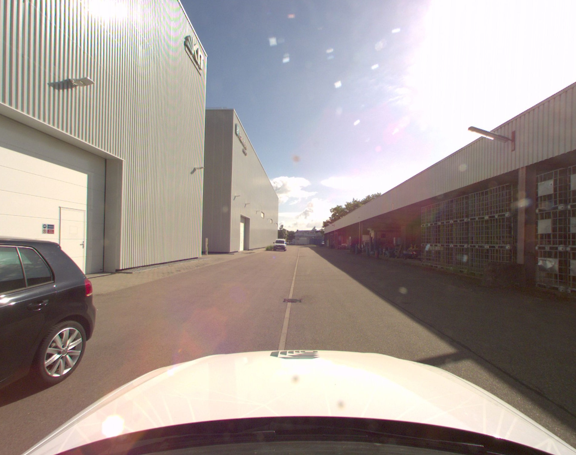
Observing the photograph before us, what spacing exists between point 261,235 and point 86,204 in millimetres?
41982

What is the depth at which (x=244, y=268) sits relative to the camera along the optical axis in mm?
14916

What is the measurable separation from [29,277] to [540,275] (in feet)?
40.6

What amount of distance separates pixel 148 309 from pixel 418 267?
48.7 feet

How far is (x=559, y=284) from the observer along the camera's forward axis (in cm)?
846

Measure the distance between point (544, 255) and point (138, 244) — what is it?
15918mm

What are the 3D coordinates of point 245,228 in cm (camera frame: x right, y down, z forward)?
(-591, 21, 4018)

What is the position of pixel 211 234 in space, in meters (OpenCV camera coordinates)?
(-7.71, 0.73, 29.28)

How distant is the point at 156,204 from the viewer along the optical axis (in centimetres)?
1426

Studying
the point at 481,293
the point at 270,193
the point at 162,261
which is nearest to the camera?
the point at 481,293

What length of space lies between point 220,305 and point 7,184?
6612 millimetres

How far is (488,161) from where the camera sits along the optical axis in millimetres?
11417

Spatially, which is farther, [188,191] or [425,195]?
[188,191]

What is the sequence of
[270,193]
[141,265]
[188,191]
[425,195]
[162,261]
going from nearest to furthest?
[141,265], [162,261], [425,195], [188,191], [270,193]

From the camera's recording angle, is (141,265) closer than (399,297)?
No

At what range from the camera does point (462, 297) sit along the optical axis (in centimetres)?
749

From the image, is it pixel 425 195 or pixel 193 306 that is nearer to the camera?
pixel 193 306

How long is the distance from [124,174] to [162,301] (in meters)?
7.34

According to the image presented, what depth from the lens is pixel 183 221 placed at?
1758 centimetres

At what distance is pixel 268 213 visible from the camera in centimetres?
6246

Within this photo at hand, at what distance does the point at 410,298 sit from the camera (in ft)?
23.5

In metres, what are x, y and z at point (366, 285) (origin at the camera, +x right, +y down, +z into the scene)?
(2.60, 1.90, 9.61)

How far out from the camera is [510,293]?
26.3 feet
